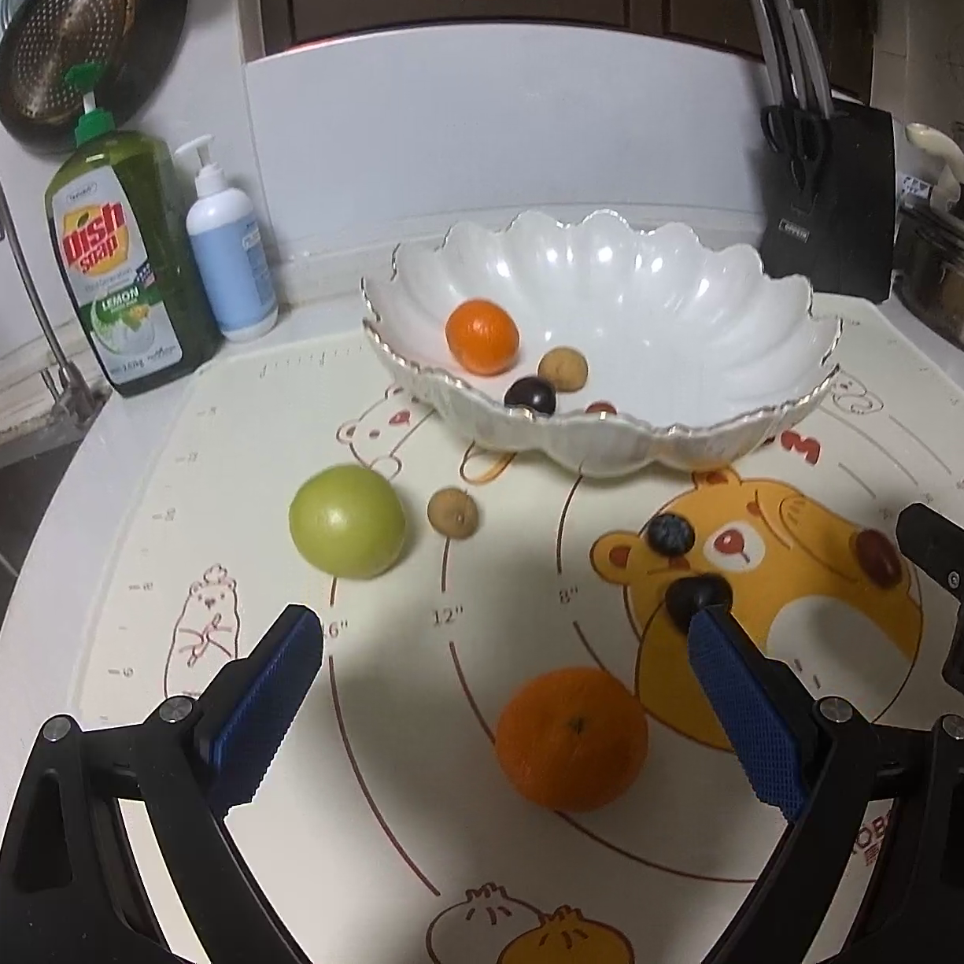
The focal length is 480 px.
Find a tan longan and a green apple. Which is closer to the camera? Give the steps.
Tan longan: pixel (563, 368), depth ≈ 26.4 cm
Green apple: pixel (348, 522), depth ≈ 17.6 cm
Comparison: 17.6 < 26.4
Answer: green apple
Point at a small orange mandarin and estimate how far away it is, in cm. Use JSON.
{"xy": [482, 337], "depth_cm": 26.7}
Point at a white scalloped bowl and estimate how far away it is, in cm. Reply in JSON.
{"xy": [669, 312], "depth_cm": 34.0}
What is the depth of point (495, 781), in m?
0.141
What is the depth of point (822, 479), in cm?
23.4
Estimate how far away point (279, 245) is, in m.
0.383
